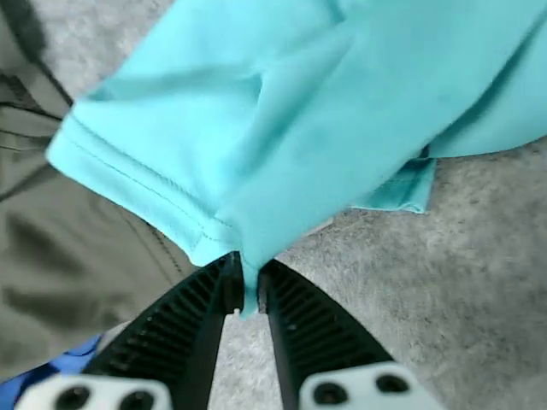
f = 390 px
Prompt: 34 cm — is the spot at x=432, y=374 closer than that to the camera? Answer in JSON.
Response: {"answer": true}

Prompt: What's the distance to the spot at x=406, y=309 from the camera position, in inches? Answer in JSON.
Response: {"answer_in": 7}

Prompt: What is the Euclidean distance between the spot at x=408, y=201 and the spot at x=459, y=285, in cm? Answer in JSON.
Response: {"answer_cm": 6}

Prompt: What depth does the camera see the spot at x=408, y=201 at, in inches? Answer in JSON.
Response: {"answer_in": 6}

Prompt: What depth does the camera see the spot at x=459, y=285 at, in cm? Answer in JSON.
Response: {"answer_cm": 18}

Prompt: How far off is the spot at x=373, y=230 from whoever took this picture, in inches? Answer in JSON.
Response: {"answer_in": 7}

